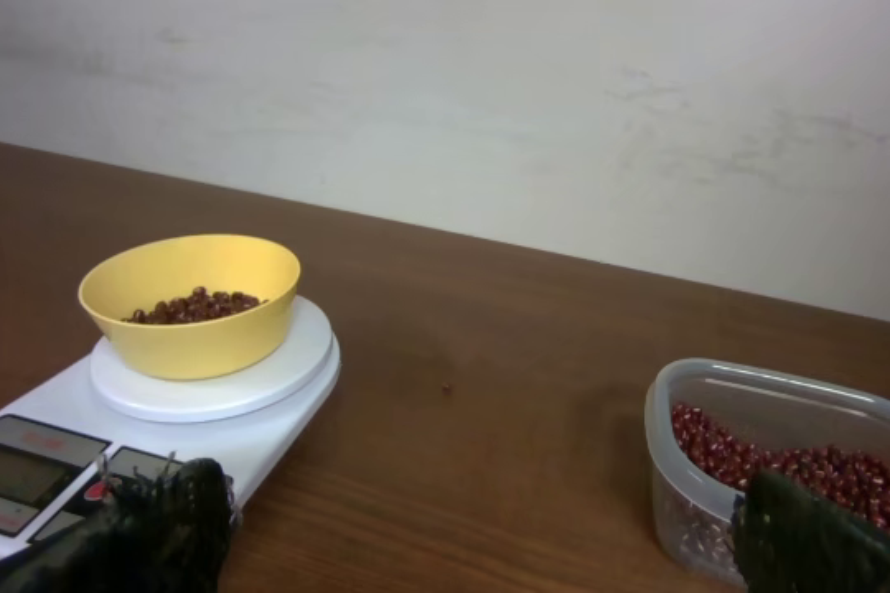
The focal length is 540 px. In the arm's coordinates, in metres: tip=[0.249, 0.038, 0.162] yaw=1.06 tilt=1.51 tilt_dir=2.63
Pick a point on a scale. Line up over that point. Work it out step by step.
Scale: at (107, 410)
Going straight down, the gripper lands: below the image
Offset right in the image ≈ -0.203 m
Offset up in the image ≈ 0.165 m
Image right, in the arm's axes = (cos(yaw), sin(yaw)) = (cos(1.06), sin(1.06)) = (0.489, 0.872)
Image up, in the arm's axes = (-sin(yaw), cos(yaw)) = (-0.872, 0.489)
Move = offset right × image right + offset up × image up = -0.203 × (0.489, 0.872) + 0.165 × (-0.872, 0.489) = (-0.243, -0.096) m
New position = tip + move = (0.249, 0.038) + (-0.243, -0.096) = (0.006, -0.058) m
Length of the move = √((-0.243)² + (-0.096)²) = 0.261 m
Lined up before the move (within 0.02 m)? 0.261 ≥ 0.02, so no
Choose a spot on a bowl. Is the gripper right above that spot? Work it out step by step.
Bowl: at (221, 262)
Going straight down, the gripper lands: below the image
Offset right in the image ≈ -0.182 m
Offset up in the image ≈ 0.273 m
Image right, in the arm's axes = (cos(yaw), sin(yaw)) = (cos(1.06), sin(1.06)) = (0.489, 0.872)
Image up, in the arm's axes = (-sin(yaw), cos(yaw)) = (-0.872, 0.489)
Move = offset right × image right + offset up × image up = -0.182 × (0.489, 0.872) + 0.273 × (-0.872, 0.489) = (-0.327, -0.025) m
New position = tip + move = (0.249, 0.038) + (-0.327, -0.025) = (-0.078, 0.013) m
Length of the move = √((-0.327)² + (-0.025)²) = 0.328 m
Lined up (within 0.02 m)? 0.328 ≥ 0.02, so no
